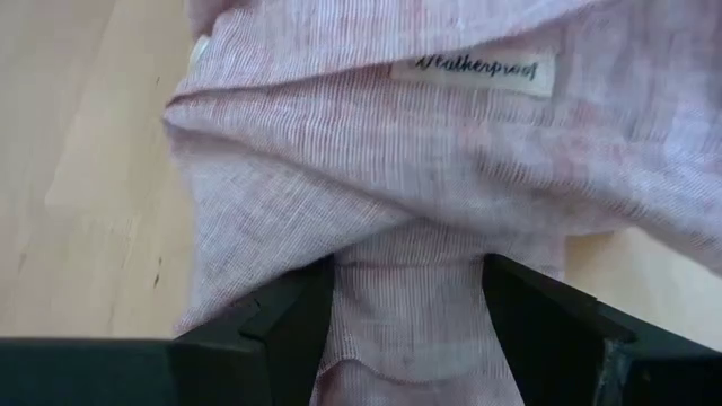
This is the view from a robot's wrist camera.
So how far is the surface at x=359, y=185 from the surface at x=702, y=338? Straight line: 0.145 m.
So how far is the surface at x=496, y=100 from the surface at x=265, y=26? Straight line: 0.062 m.
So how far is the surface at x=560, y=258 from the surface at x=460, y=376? Straight line: 0.049 m.
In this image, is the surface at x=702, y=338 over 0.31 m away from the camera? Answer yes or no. No.
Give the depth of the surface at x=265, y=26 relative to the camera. Close to 0.092 m.
